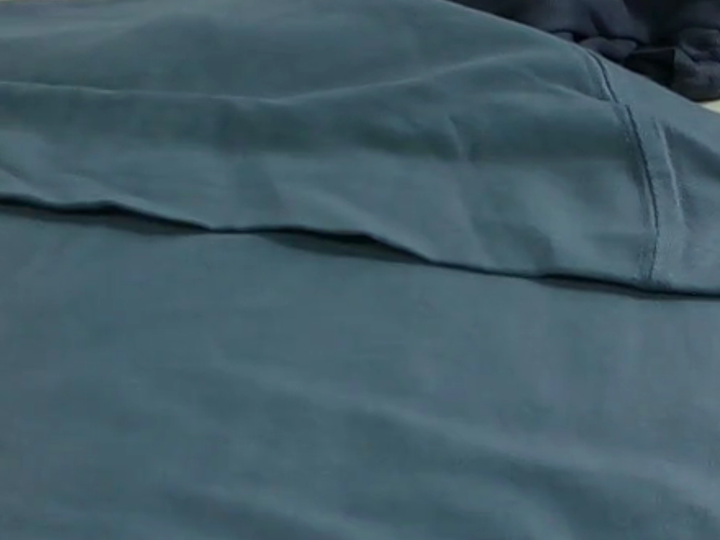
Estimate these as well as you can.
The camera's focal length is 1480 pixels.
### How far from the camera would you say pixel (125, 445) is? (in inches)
15.2

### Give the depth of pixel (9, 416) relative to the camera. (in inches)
15.8

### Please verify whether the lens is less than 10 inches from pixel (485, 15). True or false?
false

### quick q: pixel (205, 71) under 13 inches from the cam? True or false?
false

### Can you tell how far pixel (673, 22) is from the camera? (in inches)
20.1

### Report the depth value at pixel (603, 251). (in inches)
16.7

